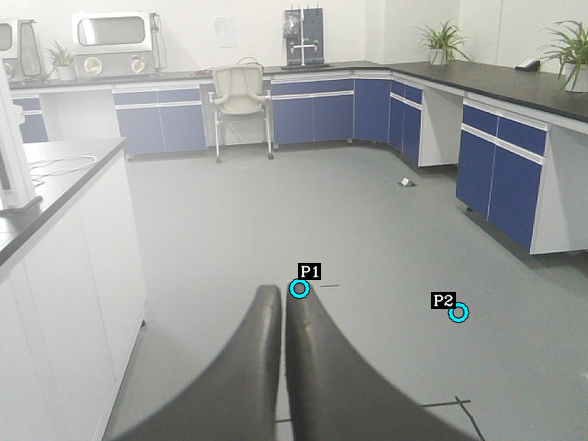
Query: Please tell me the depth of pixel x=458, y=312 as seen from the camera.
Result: ~1.836 m
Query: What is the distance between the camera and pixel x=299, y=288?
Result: ~0.109 m
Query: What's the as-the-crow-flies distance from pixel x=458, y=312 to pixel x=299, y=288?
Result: ~1.913 m
